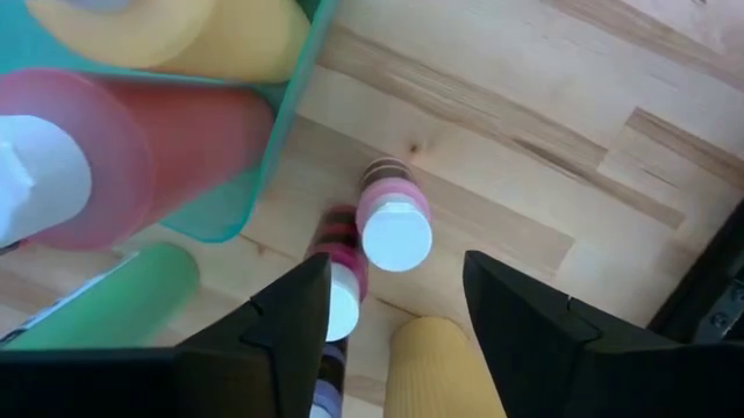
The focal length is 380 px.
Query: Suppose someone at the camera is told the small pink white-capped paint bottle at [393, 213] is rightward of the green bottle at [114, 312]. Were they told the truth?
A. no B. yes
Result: B. yes
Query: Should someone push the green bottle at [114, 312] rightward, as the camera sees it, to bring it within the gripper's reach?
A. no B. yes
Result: B. yes
